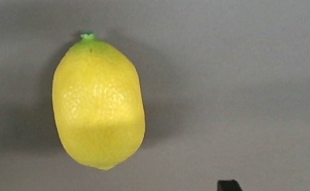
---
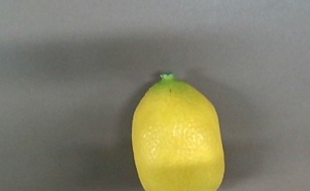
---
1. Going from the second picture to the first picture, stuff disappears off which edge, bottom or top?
Top.
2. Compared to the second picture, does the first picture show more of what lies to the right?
Yes.
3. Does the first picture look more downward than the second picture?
Yes.
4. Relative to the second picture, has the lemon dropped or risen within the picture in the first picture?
Risen.
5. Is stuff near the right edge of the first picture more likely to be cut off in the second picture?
Yes.
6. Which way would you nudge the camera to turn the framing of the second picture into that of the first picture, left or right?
Right.
